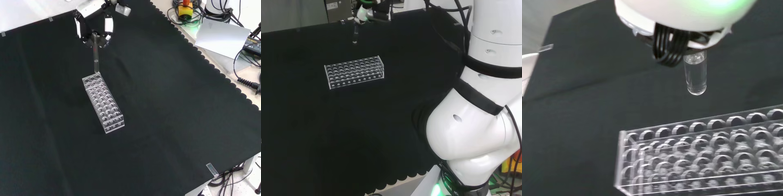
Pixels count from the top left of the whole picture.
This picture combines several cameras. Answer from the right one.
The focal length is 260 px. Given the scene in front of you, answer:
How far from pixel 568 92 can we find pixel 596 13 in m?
0.268

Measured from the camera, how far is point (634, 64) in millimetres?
557

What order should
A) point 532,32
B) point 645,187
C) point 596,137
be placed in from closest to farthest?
point 645,187
point 596,137
point 532,32

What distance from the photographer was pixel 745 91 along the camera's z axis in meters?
0.428

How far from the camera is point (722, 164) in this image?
36.9cm

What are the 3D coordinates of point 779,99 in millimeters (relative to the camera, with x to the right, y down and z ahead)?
(191, 2, 399)

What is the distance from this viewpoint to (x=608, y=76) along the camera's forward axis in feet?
1.853

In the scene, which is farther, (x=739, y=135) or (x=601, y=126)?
(x=601, y=126)

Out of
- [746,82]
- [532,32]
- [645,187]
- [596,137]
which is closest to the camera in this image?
[645,187]

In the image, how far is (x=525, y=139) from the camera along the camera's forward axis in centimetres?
54.1

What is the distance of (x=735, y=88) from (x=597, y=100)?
266 millimetres

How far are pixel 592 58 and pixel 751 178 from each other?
433 millimetres

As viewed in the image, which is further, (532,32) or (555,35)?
(532,32)

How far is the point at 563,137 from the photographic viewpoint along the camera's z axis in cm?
50.9

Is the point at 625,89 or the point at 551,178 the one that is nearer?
the point at 551,178

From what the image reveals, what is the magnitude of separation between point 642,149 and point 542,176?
7.70 inches

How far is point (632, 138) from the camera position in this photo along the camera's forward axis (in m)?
0.402

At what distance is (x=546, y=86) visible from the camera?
62.0cm

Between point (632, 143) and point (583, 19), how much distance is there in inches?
18.41

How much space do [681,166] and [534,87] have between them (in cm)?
42.6

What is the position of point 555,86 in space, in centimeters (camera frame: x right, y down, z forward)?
(-22.3, -2.7, 60.9)

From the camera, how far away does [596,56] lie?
62.1 cm

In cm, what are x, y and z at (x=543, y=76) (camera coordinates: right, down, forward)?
(-26.4, -5.3, 64.7)
